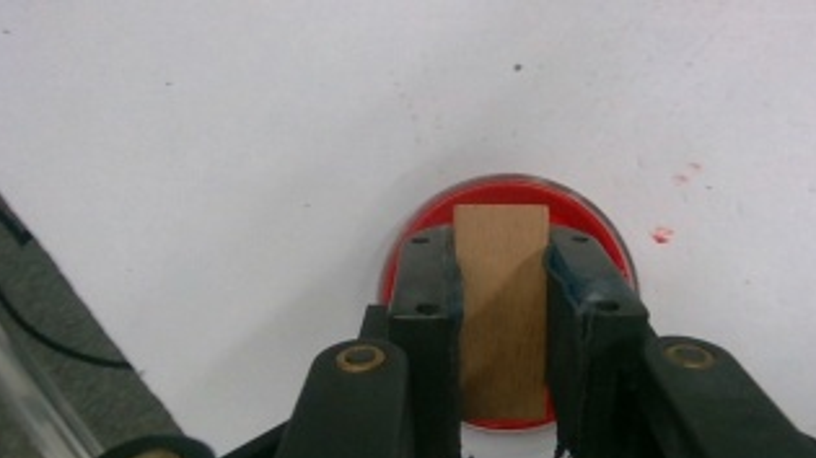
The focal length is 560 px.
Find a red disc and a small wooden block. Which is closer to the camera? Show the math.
Red disc: at (506, 187), depth: about 17.0 cm
Small wooden block: at (501, 231), depth: about 9.7 cm
Comparison: 9.7 < 17.0
Closer to the camera: small wooden block
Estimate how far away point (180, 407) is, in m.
0.20
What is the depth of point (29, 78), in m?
0.21
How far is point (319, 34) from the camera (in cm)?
19.2
